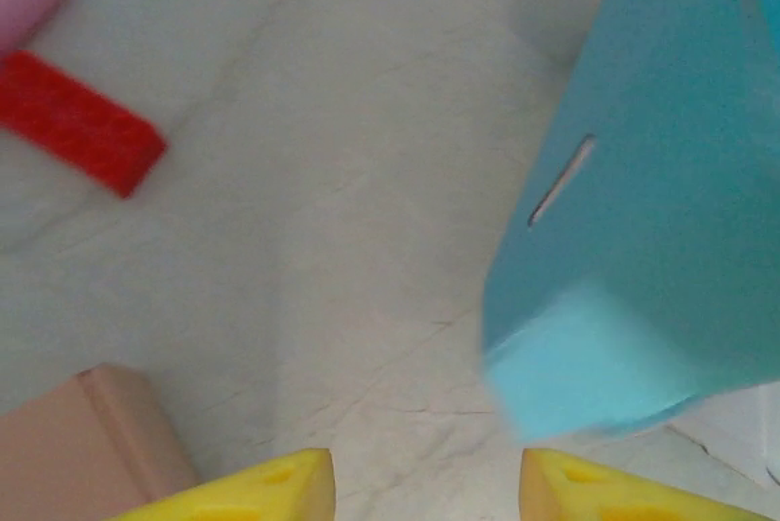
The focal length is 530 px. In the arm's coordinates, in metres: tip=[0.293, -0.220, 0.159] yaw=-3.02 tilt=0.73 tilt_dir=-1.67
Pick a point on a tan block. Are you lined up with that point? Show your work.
Tan block: at (81, 458)
Going straight down, the gripper lands at: (362, 442)
Gap right in the image ≈ -0.094 m
Gap up in the image ≈ -0.003 m
Image right, in the arm's axes = (cos(yaw), sin(yaw)) = (cos(-3.02), sin(-3.02)) = (-0.993, -0.121)
Image up, in the arm's axes = (-sin(yaw), cos(yaw)) = (0.121, -0.993)
Move = gap right × image right + gap up × image up = -0.094 × (-0.993, -0.121) + (-0.003) × (0.121, -0.993) = (0.093, 0.014) m
Goal = tip + move = (0.293, -0.220) + (0.093, 0.014) = (0.386, -0.206) m
Distance to move = √(0.093² + 0.014²) = 0.094 m
Lined up (within 0.02 m)? 0.094 ≥ 0.02, so no
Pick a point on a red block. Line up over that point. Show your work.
Red block: at (81, 120)
Going straight down, the gripper lands at: (362, 442)
Gap right in the image ≈ -0.120 m
Gap up in the image ≈ 0.126 m
Image right, in the arm's axes = (cos(yaw), sin(yaw)) = (cos(-3.02), sin(-3.02)) = (-0.993, -0.121)
Image up, in the arm's axes = (-sin(yaw), cos(yaw)) = (0.121, -0.993)
Move = gap right × image right + gap up × image up = -0.120 × (-0.993, -0.121) + 0.126 × (0.121, -0.993) = (0.134, -0.111) m
Goal = tip + move = (0.293, -0.220) + (0.134, -0.111) = (0.427, -0.331) m
Distance to move = √(0.134² + (-0.111)²) = 0.174 m
Lined up to begin with (within 0.02 m)? 0.174 ≥ 0.02, so no
